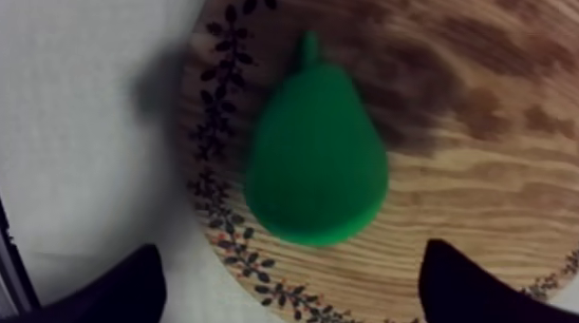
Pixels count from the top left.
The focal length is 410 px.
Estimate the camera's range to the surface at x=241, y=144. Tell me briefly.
It's roughly 201 millimeters from the lens.
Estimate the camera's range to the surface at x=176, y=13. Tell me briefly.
It's roughly 182 millimeters from the lens.
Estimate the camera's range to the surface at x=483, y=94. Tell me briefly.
It's roughly 200 millimeters from the lens.
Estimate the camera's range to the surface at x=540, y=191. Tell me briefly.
It's roughly 221 millimeters from the lens.
